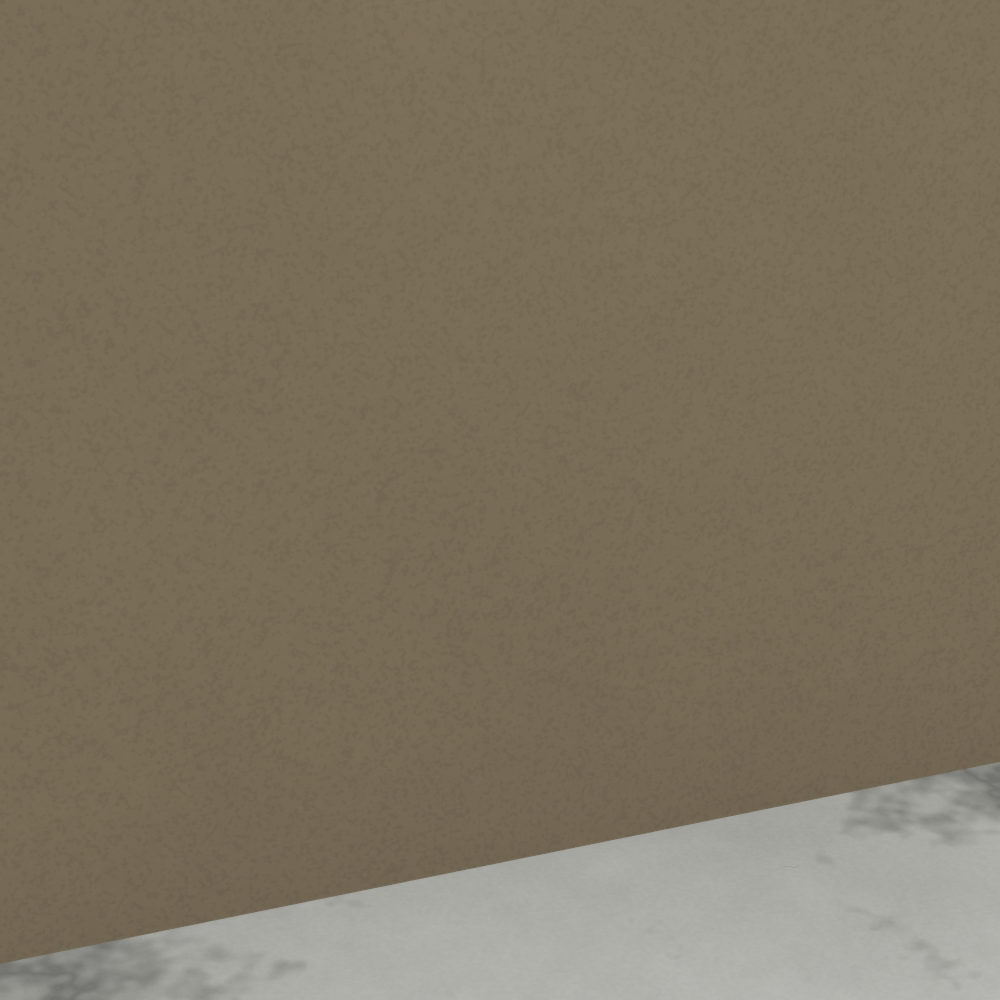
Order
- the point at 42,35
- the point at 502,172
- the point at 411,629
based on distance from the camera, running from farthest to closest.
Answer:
the point at 411,629 → the point at 502,172 → the point at 42,35

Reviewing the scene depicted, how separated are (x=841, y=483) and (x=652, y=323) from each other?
4.6 centimetres

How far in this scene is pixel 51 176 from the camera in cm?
29.6

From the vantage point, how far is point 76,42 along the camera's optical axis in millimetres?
291

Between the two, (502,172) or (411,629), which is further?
(411,629)

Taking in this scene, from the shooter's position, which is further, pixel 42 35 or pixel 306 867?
pixel 306 867

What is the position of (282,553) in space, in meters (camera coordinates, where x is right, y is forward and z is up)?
(-0.031, 0.329, -0.008)

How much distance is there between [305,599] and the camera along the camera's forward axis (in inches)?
13.10

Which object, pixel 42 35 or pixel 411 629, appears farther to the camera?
pixel 411 629

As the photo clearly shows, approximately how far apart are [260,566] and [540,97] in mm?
78

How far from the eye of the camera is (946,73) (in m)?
0.34

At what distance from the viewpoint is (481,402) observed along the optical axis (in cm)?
33.2

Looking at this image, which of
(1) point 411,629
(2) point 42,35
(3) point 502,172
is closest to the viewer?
(2) point 42,35

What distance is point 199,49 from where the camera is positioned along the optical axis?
0.976 ft

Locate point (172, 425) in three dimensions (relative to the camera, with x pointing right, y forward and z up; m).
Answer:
(-0.045, 0.315, 0.010)

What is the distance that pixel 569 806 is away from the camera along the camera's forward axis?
0.36 metres

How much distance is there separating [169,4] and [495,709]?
0.395ft

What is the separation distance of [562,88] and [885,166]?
0.06m

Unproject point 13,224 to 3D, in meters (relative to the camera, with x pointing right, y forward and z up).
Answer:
(-0.064, 0.297, 0.036)

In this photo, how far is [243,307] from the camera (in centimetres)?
31.3

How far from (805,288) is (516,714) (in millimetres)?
79

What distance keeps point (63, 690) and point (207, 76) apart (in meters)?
0.09

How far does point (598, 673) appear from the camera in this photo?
35.7cm
